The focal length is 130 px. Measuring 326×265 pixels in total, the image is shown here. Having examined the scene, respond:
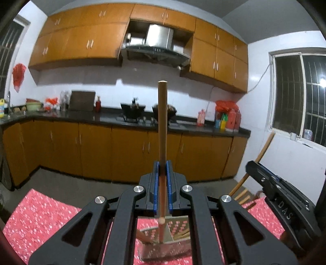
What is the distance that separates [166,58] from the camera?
1.430m

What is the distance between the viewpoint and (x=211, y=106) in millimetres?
2025

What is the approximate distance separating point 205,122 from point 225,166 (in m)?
0.804

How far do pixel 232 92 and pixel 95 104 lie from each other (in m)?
2.323

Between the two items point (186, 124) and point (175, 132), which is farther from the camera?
point (186, 124)

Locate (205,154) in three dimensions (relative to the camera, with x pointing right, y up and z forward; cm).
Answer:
(54.8, -28.7, 153.0)

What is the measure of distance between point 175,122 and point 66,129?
4.570 ft

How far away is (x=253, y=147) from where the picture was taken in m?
1.546

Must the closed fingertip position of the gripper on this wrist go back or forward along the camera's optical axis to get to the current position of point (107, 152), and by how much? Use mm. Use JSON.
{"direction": "forward", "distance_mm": 1117}

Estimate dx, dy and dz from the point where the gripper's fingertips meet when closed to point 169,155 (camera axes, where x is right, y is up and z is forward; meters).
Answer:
(0.077, -0.227, 1.283)

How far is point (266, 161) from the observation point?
124.7cm

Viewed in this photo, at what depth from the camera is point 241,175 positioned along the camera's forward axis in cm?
170.5

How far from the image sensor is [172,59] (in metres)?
1.436

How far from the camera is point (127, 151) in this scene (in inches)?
51.00

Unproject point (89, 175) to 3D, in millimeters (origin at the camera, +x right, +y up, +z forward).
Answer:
(-884, -519, 1267)

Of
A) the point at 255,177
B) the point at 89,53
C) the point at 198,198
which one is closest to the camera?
the point at 198,198

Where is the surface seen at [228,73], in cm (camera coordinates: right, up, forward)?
(99.6, 88.4, 156.1)

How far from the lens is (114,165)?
51.33 inches

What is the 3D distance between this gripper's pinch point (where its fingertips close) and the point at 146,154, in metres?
1.247

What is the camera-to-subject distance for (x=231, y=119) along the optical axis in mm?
1736

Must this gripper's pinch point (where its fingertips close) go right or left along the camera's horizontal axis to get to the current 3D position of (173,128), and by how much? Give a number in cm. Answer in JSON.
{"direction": "right", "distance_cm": 11.8}

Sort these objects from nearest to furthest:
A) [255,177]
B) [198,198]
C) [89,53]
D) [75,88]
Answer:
[198,198]
[255,177]
[89,53]
[75,88]

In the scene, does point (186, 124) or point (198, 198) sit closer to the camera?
point (198, 198)

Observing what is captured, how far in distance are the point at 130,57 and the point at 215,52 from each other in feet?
4.032

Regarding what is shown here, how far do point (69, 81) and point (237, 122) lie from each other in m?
2.777

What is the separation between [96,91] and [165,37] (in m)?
1.226
